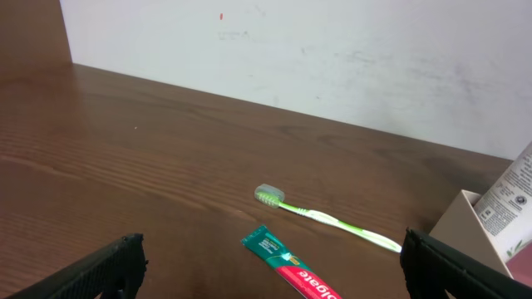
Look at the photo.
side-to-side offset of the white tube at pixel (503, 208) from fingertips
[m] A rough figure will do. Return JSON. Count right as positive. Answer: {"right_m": 0.21}
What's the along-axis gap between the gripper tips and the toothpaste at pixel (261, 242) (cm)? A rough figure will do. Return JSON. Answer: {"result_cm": 15}
